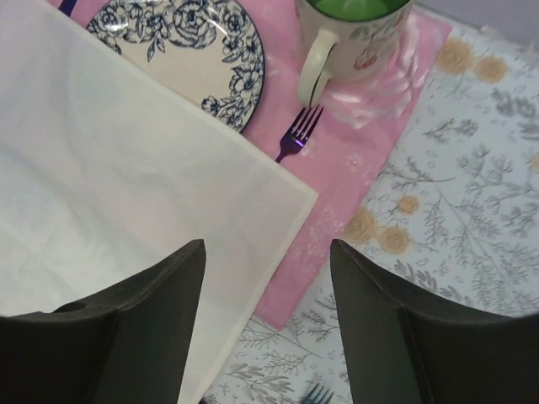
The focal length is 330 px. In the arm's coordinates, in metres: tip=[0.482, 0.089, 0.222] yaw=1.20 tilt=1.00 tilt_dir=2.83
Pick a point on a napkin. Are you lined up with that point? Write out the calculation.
Napkin: at (119, 172)
Where the gripper would land if it went straight down: (285, 247)
Error right in the image ~ -0.181 m
Error up in the image ~ 0.080 m
Image right, in the arm's axes = (cos(yaw), sin(yaw)) = (cos(1.20), sin(1.20)) = (0.362, 0.932)
Image up, in the arm's axes = (-sin(yaw), cos(yaw)) = (-0.932, 0.362)
Move = error right * image right + error up * image up = -0.181 * (0.362, 0.932) + 0.080 * (-0.932, 0.362) = (-0.140, -0.140) m
Target = tip + move = (0.482, 0.089) + (-0.140, -0.140) = (0.342, -0.051) m
Length of the move = sqrt((-0.140)**2 + (-0.140)**2) = 0.198 m
Lined up (within 0.02 m)? 0.198 >= 0.02, so no
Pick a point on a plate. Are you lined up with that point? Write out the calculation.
Plate: at (199, 46)
Where the gripper would land if it went straight down: (285, 247)
Error right in the image ~ -0.095 m
Error up in the image ~ 0.219 m
Image right, in the arm's axes = (cos(yaw), sin(yaw)) = (cos(1.20), sin(1.20)) = (0.362, 0.932)
Image up, in the arm's axes = (-sin(yaw), cos(yaw)) = (-0.932, 0.362)
Move = error right * image right + error up * image up = -0.095 * (0.362, 0.932) + 0.219 * (-0.932, 0.362) = (-0.238, -0.009) m
Target = tip + move = (0.482, 0.089) + (-0.238, -0.009) = (0.244, 0.080) m
Length of the move = sqrt((-0.238)**2 + (-0.009)**2) = 0.238 m
Lined up (within 0.02 m)? 0.238 >= 0.02, so no
